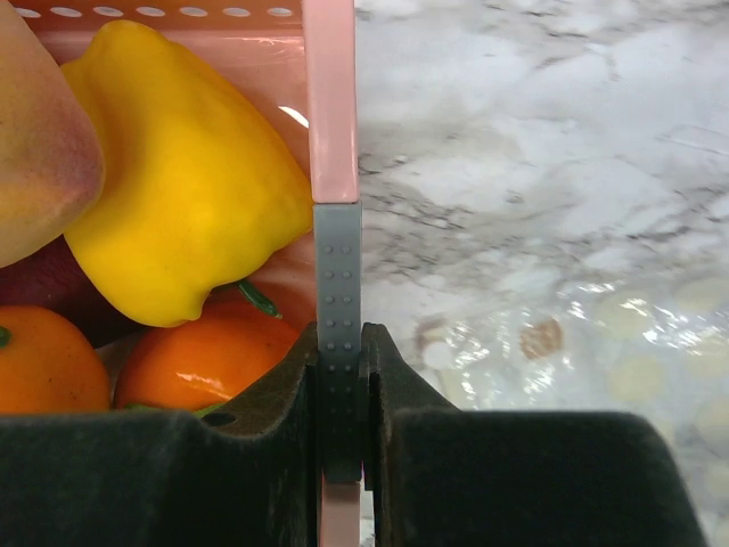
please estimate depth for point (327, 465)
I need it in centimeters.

The depth of point (327, 465) is 11.6 centimeters.

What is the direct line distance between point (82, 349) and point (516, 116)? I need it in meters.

The vector from point (82, 349) to point (516, 116) has a length of 0.202 meters.

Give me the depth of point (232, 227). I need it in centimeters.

Point (232, 227) has a depth from the camera of 15.1 centimeters.

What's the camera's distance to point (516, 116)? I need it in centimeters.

From the lens, point (516, 116) is about 20.2 centimeters away.

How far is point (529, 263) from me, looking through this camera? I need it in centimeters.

From the lens, point (529, 263) is about 22.1 centimeters away.

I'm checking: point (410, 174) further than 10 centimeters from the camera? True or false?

True.

